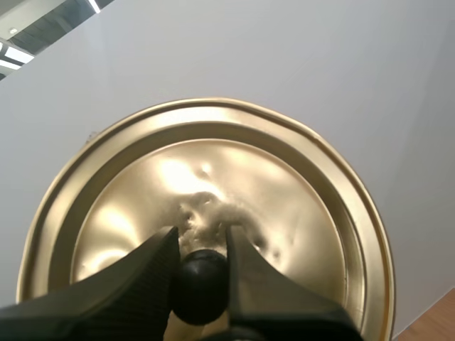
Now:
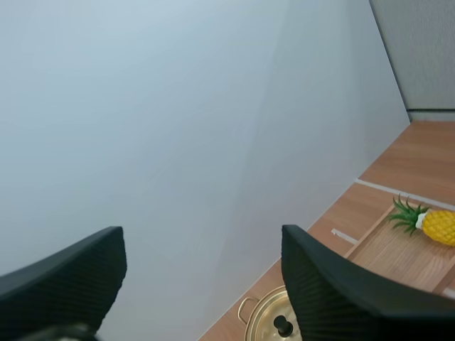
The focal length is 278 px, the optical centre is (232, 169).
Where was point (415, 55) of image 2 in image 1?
out of view
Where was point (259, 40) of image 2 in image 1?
[415, 94]
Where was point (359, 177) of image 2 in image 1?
out of view
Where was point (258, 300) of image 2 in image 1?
out of view
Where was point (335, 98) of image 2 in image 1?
out of view
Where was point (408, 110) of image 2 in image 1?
out of view
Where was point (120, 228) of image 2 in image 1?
on the gripper
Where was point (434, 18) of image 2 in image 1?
out of view
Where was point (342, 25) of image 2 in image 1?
out of view
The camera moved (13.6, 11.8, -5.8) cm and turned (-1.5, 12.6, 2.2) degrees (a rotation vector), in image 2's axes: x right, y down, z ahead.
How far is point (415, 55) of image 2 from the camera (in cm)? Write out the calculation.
In image 1: out of view, so can't triangulate
Estimated depth ≈ 69.4 cm
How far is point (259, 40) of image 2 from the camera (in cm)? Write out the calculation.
In image 1: (415, 94)
Lens distortion: small
Corrected for the turn = (415, 94) rotated by (1.5, -12.6, -2.2) degrees = (336, 89)
Disparity in x = 336 - 259 = 77 px
Pixels from centre = 336 - 232 = 104 px
Depth = (focal length * move right - pixels from centre * move ahead) / disparity = (278 * 13.6 - 104 * (-5.8)) / 77 = (3780.8 - (-603.2)) / 77 = 4384 / 77 = 56.9 cm
